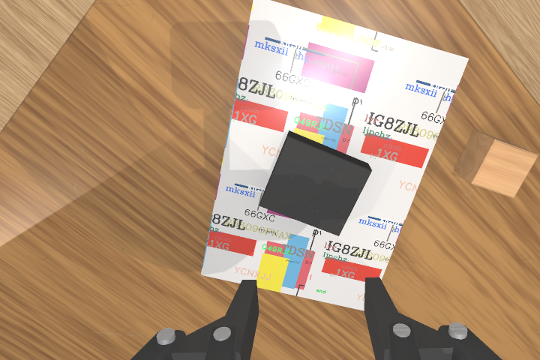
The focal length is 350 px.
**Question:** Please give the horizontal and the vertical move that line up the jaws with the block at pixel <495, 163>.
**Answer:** The end effector points straight at the block at pixel <495, 163> after shifting 142mm to the right and 5mm up.

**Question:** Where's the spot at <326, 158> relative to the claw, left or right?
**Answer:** With the gripper as reference, the spot at <326, 158> sits to the right.

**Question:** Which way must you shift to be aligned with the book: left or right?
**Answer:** To reach the book, the hand has to go right.

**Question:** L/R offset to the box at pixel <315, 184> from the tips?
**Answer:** The side offset from the fingertips to the box at pixel <315, 184> works out to 5mm to the right.

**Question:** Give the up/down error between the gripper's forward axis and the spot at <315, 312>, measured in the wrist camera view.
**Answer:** From the hand camera's perspective, the spot at <315, 312> is offset from the gripper centerline by 164mm down.

